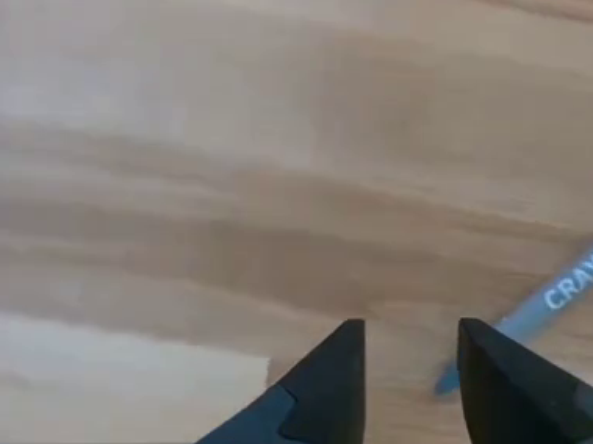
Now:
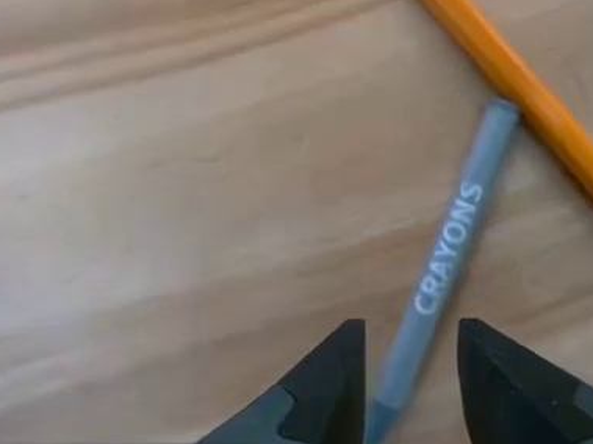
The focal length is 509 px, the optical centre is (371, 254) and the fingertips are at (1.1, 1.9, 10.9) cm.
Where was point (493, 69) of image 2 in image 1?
out of view
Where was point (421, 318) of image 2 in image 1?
[546, 309]
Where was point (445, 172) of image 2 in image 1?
out of view
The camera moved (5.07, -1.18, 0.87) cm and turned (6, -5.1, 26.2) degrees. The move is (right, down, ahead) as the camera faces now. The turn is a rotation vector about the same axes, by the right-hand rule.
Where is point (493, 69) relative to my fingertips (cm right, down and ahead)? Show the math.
Match in image 1: out of view, so can't triangulate
Depth by eye ≈ 11.6 cm
Right of the camera = (x − centre x) × depth ÷ focal length = (493 − 371) × 11.6 ÷ 509 = 2.8 cm
Down from the camera = (y − centre y) × depth ÷ focal length = (69 − 254) × 11.6 ÷ 509 = -4.2 cm
From the fingertips = (right, down, depth) − fingertips = (2.8, -4.2, 11.6) − (1.1, 1.9, 10.9) = (1.7, -6.1, 0.7) cm
Would closing now pinch that exact spot? no
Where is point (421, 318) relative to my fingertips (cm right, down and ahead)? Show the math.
Match in image 1: (546, 309)
Lens distortion: small
Without the rotation = (546, 309) rotated by (-6, 5.1, -26.2) degrees = (618, 267)
Parallax in x = 618 − 421 = 197 px
Pixels from centre = 618 − 371 = 247 px
Depth = (focal length × move right − pixels from centre × move ahead) ÷ parallax = (509 × 5.07 − 247 × 0.87) ÷ 197 = (2580.63 − 214.89) ÷ 197 = 2365.74 ÷ 197 = 12.0 cm
Right of the camera = (x − centre x) × depth ÷ focal length = (421 − 371) × 12.0 ÷ 509 = 1.2 cm
Down from the camera = (y − centre y) × depth ÷ focal length = (318 − 254) × 12.0 ÷ 509 = 1.5 cm
From the fingertips = (right, down, depth) − fingertips = (1.2, 1.5, 12.0) − (1.1, 1.9, 10.9) = (0.1, -0.4, 1.1) cm
Would closing now pinch that exact spot? maybe
